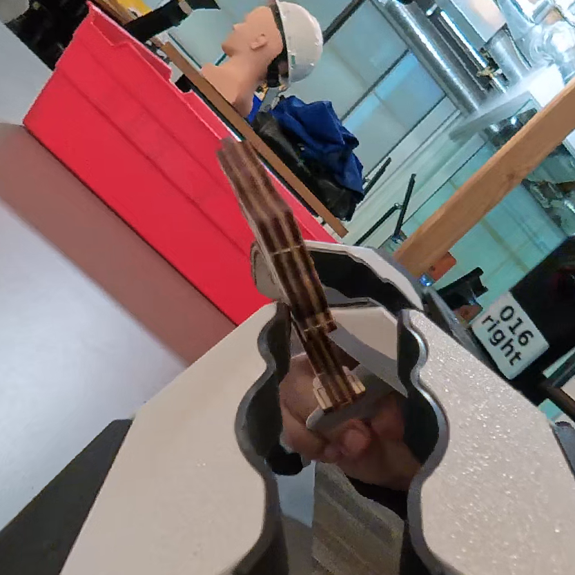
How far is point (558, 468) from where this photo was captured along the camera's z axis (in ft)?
0.253

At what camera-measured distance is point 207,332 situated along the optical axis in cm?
42.3

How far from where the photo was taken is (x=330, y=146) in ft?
5.846

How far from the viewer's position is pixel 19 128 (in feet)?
1.523

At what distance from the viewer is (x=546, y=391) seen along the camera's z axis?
81.7cm

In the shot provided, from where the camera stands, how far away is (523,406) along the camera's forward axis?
91 mm

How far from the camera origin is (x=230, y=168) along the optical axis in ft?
0.457
